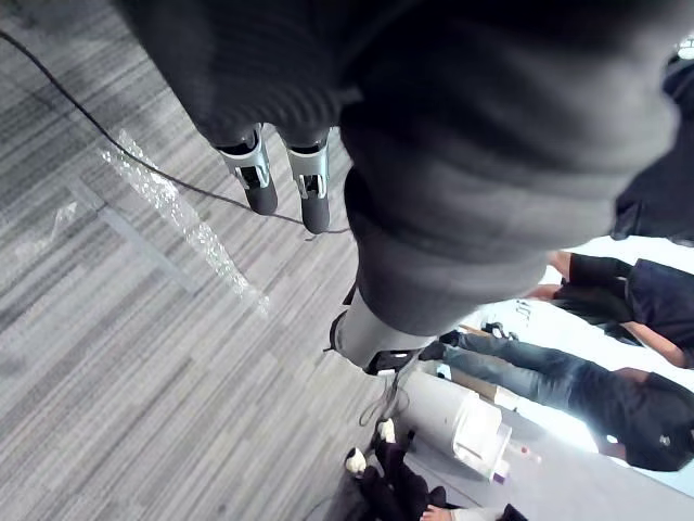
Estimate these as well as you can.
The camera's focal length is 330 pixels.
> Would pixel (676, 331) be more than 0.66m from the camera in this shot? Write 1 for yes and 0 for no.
1
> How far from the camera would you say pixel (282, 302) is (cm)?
100.6
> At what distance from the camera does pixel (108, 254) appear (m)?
0.615
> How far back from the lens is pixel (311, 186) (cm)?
15.6
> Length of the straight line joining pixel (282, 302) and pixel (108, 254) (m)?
0.475
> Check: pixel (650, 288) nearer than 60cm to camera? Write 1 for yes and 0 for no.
0
